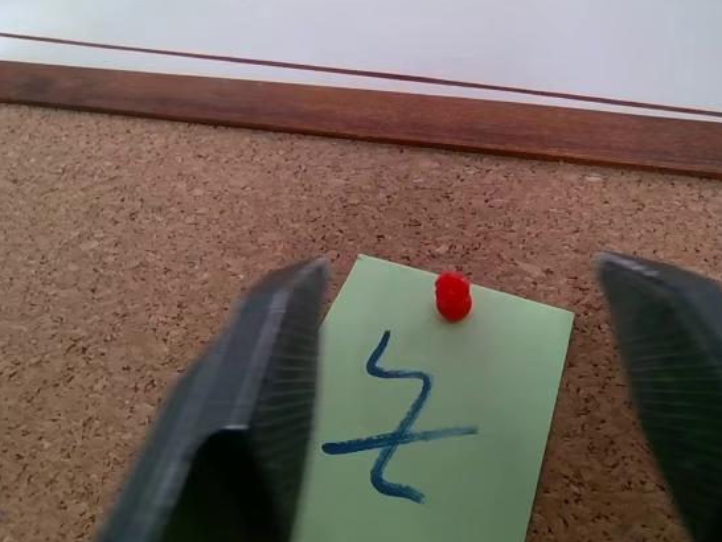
So how far away from us is the red pushpin in this picture, in centimeters? Just the number. -> 11.0
What's the end-to-end length of the red pushpin, in centimeters? Just the number. -> 1.1
Checking: how far is the red pushpin from the green note, in centimeters? Just the number. -> 3.0
